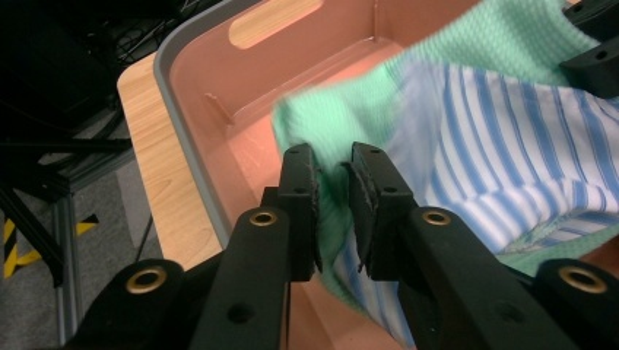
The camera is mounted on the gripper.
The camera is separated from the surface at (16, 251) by 114 centimeters.
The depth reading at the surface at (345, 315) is 19 centimeters.
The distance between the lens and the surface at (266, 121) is 27 centimeters.
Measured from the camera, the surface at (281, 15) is 26 centimeters away.
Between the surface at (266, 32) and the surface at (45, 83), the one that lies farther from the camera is the surface at (45, 83).
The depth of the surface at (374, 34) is 28 centimeters.
